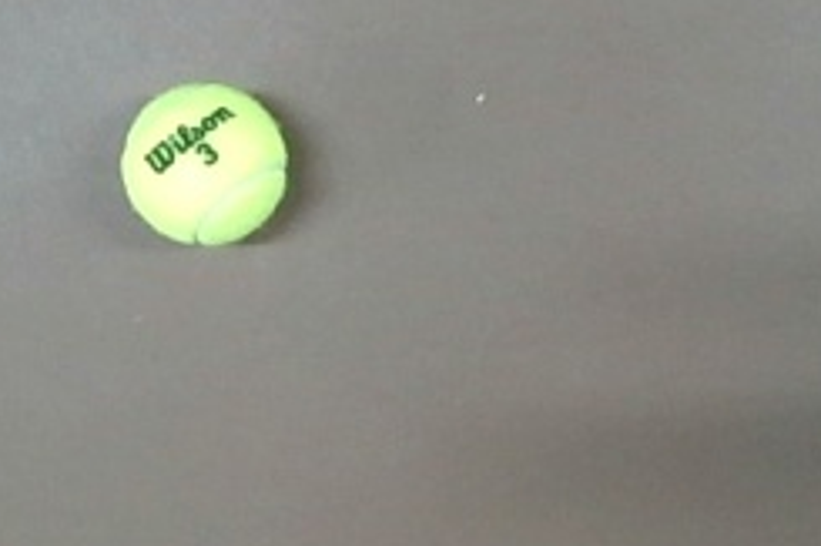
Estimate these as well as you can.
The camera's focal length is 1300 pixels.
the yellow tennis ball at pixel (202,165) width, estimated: 2.6 inches
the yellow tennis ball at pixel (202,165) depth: 20.7 inches
